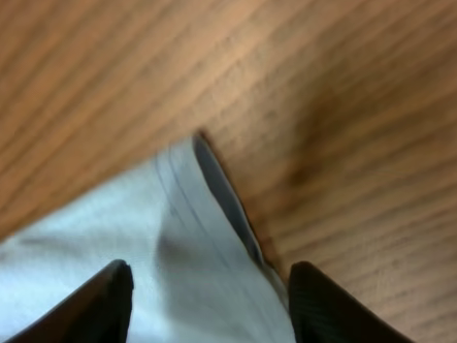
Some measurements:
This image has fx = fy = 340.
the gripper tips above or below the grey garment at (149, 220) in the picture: below
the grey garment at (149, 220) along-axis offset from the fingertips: 0.04 m
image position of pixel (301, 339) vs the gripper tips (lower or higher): lower
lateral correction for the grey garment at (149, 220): left
